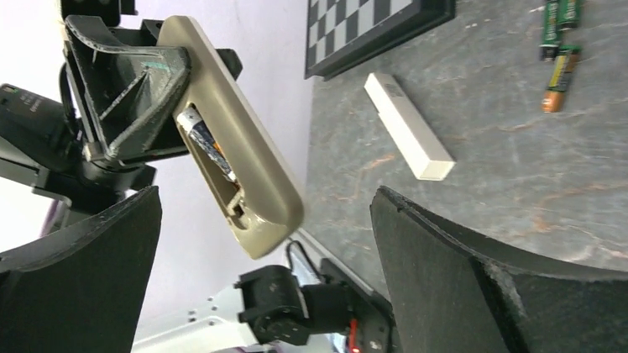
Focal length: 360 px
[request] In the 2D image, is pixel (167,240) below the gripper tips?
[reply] yes
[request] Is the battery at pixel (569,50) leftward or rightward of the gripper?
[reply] right
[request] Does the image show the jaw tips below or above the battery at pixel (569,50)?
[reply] below
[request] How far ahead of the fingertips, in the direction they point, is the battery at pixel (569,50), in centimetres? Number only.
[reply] 11.3
